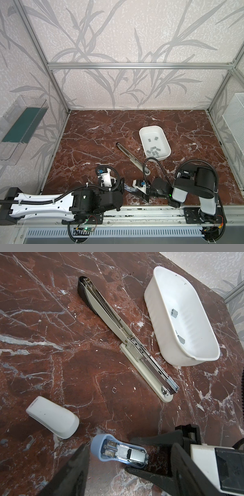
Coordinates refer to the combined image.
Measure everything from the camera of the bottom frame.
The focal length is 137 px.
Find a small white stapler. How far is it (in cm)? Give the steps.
Pixel: (52, 418)
Edge pixels: (33, 400), (75, 432)
Size in pixels = sqrt((75 - 33)^2 + (432 - 400)^2) = 53 px
True size ≈ 6.0 cm
Distance from the camera = focal length * true size / size in pixels = 137 * 6.0 / 53 = 15.5 cm
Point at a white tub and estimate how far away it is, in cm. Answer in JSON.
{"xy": [157, 290], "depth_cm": 31.6}
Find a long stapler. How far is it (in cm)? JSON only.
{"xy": [125, 336], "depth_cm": 26.2}
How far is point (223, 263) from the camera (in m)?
0.62
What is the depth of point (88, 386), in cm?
22.4
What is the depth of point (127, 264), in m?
0.40
